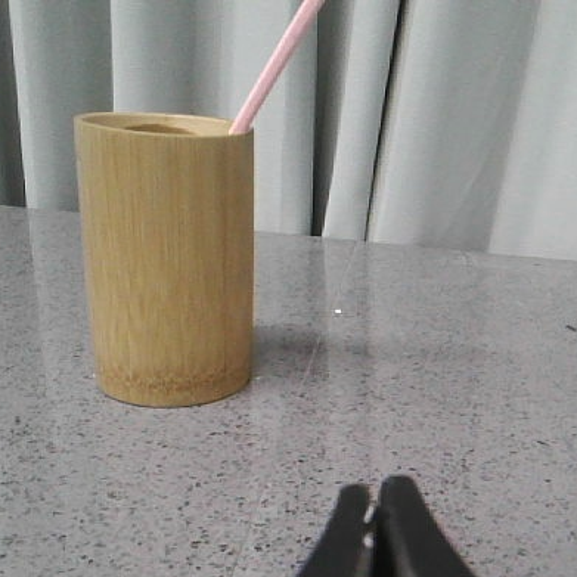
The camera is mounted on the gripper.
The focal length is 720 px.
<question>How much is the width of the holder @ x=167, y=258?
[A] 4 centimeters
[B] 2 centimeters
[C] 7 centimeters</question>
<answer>[C] 7 centimeters</answer>
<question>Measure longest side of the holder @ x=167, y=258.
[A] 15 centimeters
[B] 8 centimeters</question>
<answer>[A] 15 centimeters</answer>
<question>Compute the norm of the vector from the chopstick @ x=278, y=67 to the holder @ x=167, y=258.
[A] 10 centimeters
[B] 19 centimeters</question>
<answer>[A] 10 centimeters</answer>
